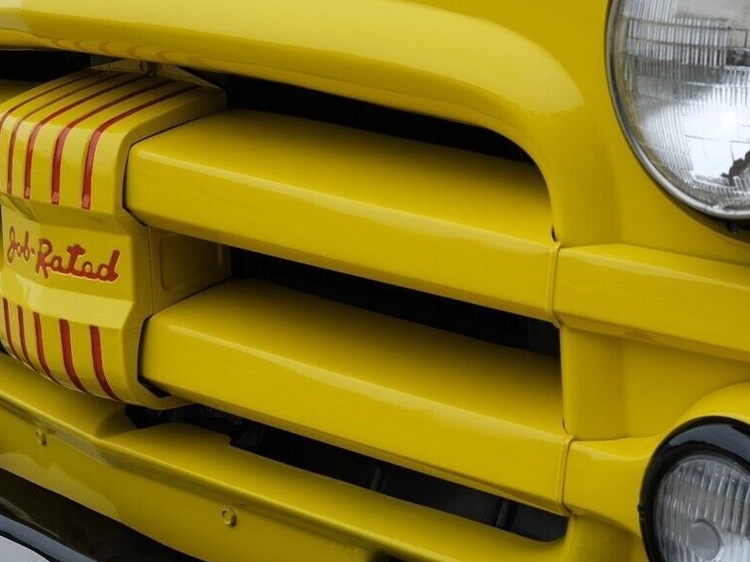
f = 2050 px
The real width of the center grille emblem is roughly 0.15 meters.
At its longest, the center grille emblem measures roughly 0.22 meters.
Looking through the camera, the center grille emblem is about 1.41 meters away.
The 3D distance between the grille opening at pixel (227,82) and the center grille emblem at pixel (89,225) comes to 0.14 meters.
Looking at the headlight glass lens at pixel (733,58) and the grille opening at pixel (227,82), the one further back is the grille opening.
